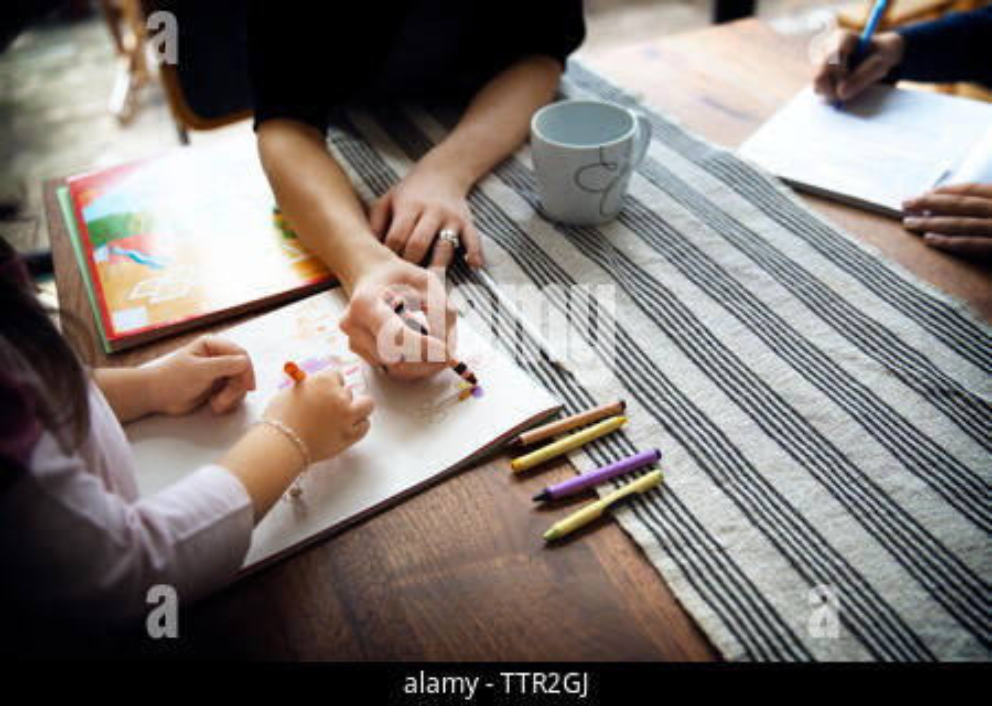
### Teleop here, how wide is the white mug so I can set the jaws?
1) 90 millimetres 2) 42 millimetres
1

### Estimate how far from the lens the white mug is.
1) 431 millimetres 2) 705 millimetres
2

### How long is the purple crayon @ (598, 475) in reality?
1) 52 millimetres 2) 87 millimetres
2

